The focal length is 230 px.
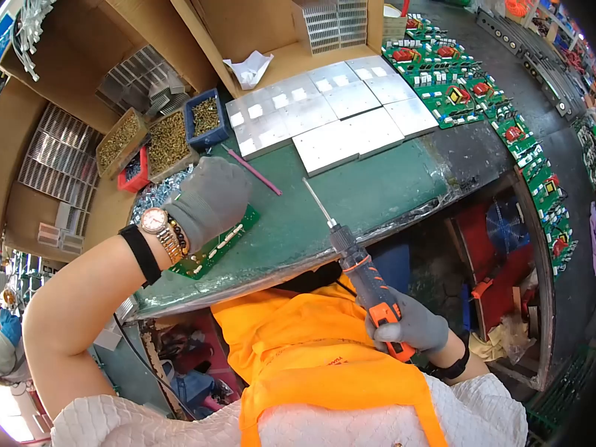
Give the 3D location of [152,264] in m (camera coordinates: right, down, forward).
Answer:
(-0.154, 0.046, 0.206)

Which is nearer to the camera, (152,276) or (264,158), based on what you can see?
(152,276)

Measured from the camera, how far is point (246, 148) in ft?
1.458

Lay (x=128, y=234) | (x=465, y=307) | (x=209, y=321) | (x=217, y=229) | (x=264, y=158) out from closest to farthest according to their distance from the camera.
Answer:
(x=128, y=234) → (x=217, y=229) → (x=264, y=158) → (x=209, y=321) → (x=465, y=307)

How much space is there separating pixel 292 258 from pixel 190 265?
0.190m

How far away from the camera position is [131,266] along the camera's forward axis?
0.185 meters

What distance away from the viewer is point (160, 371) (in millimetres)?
421

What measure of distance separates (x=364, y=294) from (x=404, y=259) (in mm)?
309

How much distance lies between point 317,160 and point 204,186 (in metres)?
0.238

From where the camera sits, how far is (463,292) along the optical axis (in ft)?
2.928

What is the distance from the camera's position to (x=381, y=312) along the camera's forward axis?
0.268 meters

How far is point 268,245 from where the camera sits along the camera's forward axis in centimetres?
42.5

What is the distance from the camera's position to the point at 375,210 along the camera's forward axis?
16.23 inches

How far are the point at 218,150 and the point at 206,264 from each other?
25.7 cm

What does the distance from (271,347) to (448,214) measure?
117.4 cm

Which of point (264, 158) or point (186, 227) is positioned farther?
point (264, 158)

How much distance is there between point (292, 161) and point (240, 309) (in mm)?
383

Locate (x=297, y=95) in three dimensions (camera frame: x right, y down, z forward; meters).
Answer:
(0.002, -0.284, 0.454)

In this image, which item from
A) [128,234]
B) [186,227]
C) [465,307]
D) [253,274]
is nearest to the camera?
[128,234]

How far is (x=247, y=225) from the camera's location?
42.6 cm

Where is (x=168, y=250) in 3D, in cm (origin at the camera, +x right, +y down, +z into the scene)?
(-14.1, 3.1, 22.1)

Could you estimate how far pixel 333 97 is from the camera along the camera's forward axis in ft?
1.450
